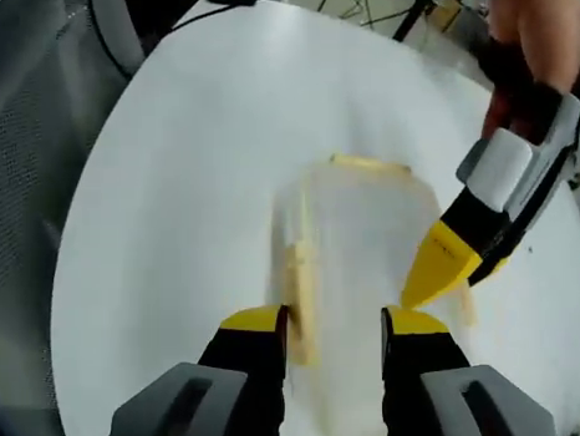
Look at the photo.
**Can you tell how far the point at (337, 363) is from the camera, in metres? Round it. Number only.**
0.17

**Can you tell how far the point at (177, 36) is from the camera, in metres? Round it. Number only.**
0.28

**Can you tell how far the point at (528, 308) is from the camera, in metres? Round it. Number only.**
0.24

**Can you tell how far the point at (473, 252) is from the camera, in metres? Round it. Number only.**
0.09

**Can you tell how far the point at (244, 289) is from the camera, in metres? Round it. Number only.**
0.18

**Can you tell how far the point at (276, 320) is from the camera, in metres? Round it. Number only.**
0.10

